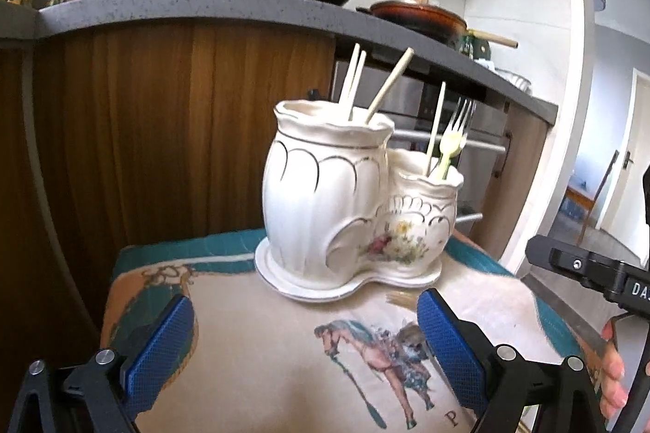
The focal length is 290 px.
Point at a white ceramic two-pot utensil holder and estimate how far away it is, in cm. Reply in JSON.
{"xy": [353, 212], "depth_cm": 18.2}
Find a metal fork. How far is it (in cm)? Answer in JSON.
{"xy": [454, 139], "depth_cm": 23.6}
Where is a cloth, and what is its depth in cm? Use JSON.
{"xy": [289, 404], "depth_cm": 15.1}
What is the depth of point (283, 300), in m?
0.233
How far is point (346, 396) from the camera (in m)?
0.160
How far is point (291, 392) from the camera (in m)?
0.159
